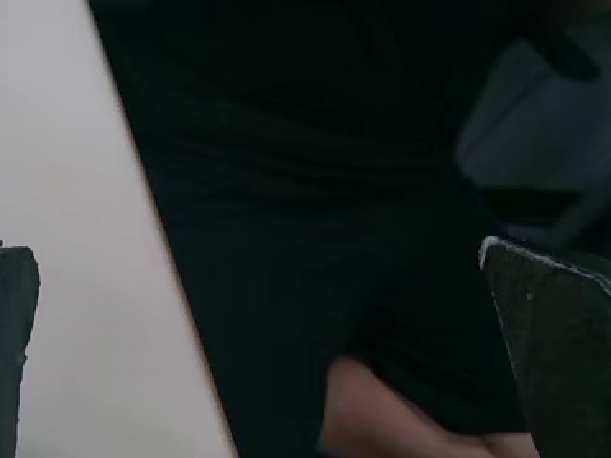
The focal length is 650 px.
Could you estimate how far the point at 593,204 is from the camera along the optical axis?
106.6cm

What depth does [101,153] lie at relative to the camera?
0.181 meters

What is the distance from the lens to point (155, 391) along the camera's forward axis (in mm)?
143

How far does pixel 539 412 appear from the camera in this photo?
0.293ft

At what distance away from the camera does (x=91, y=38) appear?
0.741 ft

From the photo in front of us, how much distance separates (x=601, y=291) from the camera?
0.078 meters

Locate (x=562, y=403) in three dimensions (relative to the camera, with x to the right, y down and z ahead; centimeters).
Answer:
(3.2, 2.2, 8.3)

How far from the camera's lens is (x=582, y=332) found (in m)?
0.079

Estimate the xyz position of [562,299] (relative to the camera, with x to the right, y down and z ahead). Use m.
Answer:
(0.032, 0.009, 0.084)

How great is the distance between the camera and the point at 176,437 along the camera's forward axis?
137 millimetres

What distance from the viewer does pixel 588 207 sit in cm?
106.9
